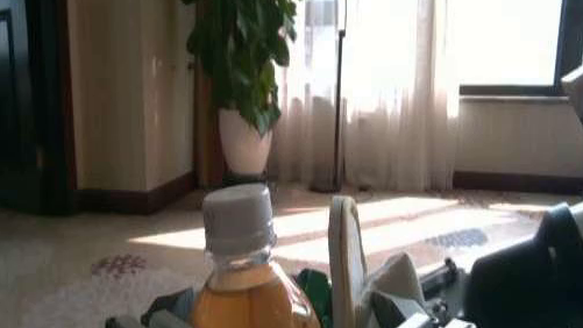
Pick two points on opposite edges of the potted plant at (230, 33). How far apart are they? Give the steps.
Actual size ≈ 58.4 cm
Opposite edges: (191, 33), (294, 33)
Size in the image = 294 − 191 = 103 px
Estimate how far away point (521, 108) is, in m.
2.46
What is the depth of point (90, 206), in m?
2.02
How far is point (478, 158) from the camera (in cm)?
253.2
